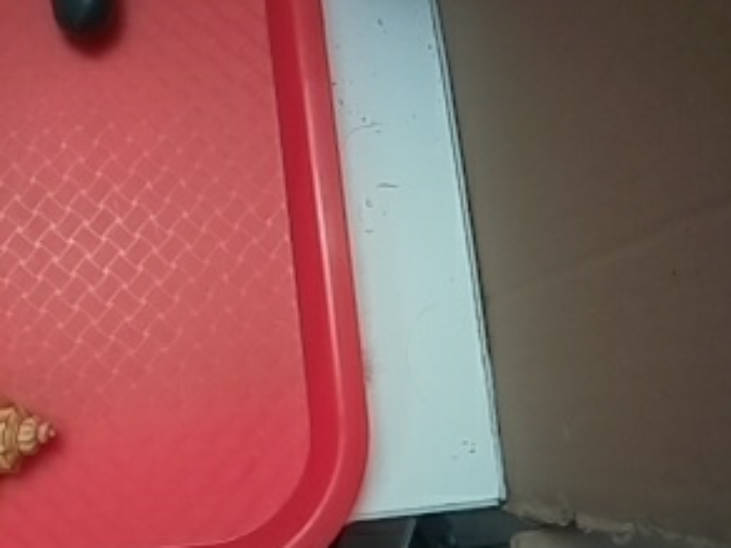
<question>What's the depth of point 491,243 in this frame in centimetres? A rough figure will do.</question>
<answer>I'd say 30 cm.</answer>
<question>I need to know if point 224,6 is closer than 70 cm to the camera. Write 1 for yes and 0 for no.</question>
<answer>1</answer>
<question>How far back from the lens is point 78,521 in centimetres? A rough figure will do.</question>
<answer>27 cm.</answer>
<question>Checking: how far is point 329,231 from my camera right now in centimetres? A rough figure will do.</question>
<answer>Approximately 29 cm.</answer>
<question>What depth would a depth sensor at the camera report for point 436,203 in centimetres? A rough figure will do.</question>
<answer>Its depth is about 31 cm.</answer>
